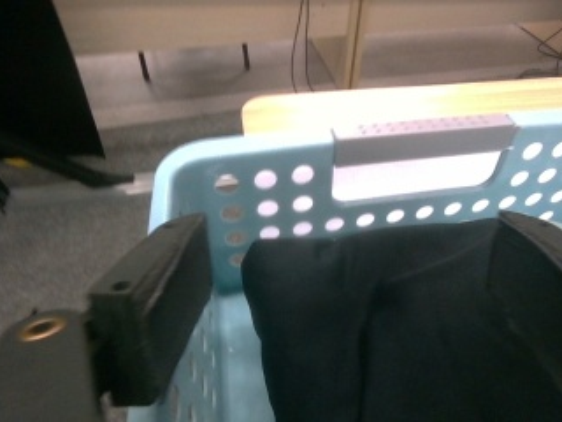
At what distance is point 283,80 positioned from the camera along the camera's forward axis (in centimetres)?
153.7

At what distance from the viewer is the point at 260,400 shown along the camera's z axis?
0.163m

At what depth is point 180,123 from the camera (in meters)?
1.354

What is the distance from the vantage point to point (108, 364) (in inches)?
2.63

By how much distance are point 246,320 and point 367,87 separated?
150.2cm

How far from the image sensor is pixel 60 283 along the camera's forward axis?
0.956 meters

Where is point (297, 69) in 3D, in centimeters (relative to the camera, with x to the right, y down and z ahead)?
(7.2, -58.5, 157.4)

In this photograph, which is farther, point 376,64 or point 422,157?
point 376,64

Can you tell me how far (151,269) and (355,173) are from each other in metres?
0.196

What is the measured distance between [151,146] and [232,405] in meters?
1.214

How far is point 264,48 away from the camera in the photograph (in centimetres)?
168.7

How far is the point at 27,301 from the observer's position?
3.054 ft

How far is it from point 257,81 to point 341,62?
0.340 m

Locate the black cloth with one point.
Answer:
(380, 317)

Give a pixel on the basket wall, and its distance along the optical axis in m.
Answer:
[292,192], 0.162 m

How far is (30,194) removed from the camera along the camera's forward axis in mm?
1141

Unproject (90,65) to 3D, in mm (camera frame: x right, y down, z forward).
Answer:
(-761, -583, 1591)

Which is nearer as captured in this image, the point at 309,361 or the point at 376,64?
the point at 309,361

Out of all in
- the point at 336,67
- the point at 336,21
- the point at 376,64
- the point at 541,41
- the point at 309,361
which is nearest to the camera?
the point at 309,361
